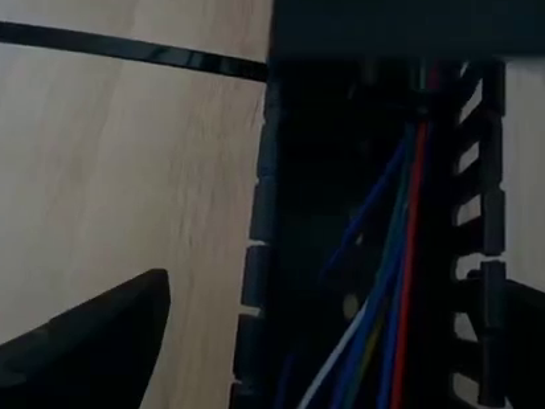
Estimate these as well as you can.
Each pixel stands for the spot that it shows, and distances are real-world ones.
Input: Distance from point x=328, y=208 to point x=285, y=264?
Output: 0.9 in
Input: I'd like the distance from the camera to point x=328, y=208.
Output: 5.2 in
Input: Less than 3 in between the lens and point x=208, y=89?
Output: Nope
